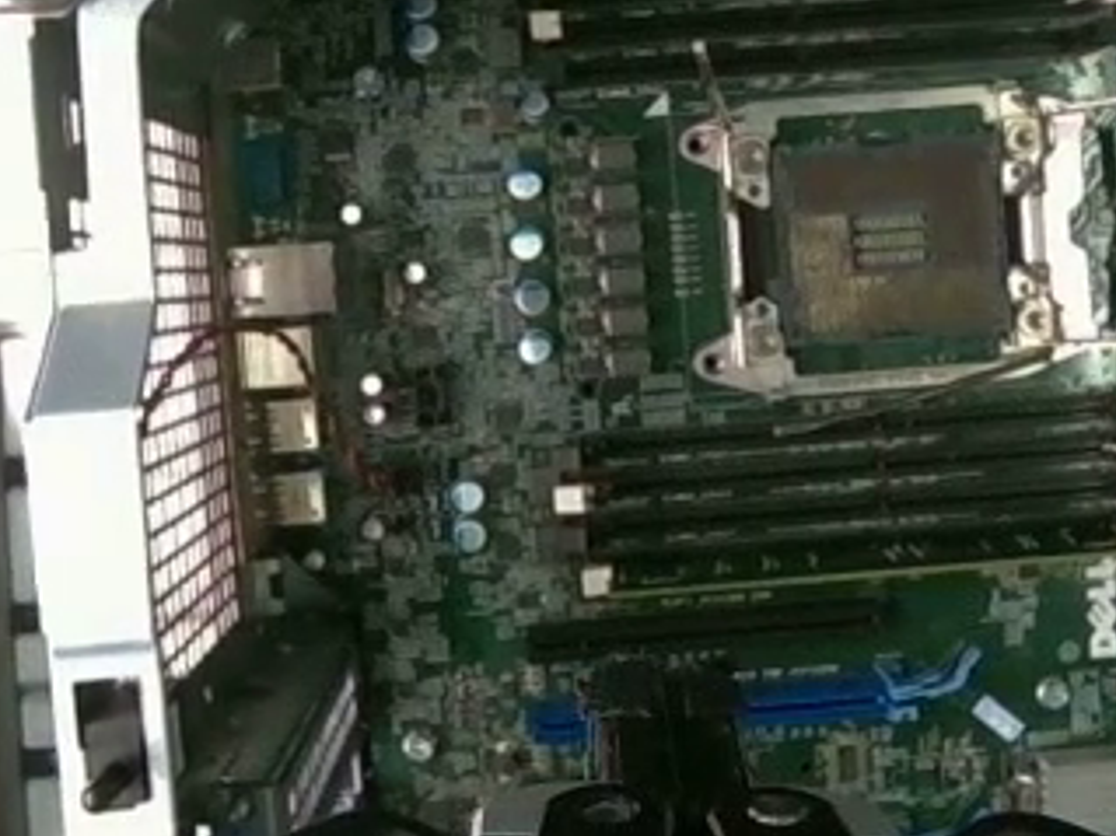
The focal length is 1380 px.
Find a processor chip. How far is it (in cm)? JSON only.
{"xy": [893, 232], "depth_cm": 35.2}
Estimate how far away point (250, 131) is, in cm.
34.2
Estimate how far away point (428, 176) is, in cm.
35.1
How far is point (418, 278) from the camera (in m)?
0.340
